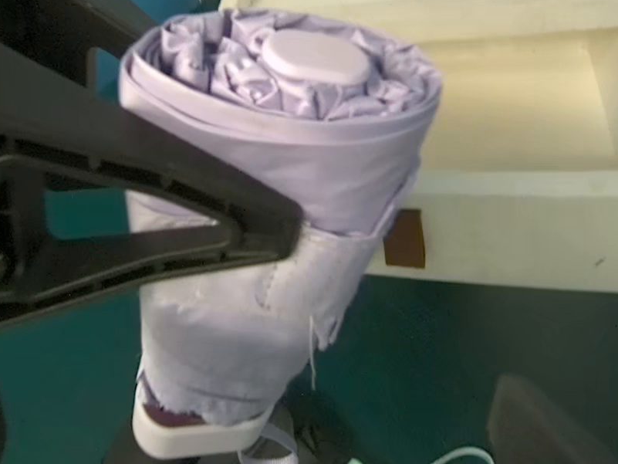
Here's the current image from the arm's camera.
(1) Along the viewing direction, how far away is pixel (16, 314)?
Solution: 0.116 m
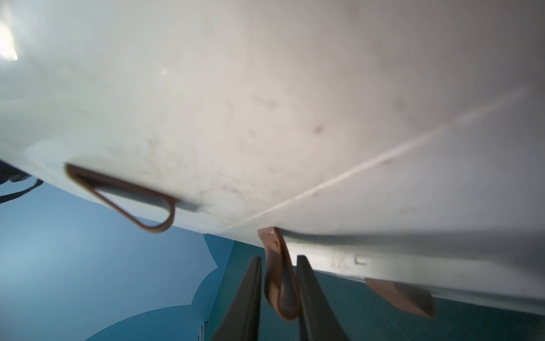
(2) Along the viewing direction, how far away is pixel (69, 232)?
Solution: 0.538 m
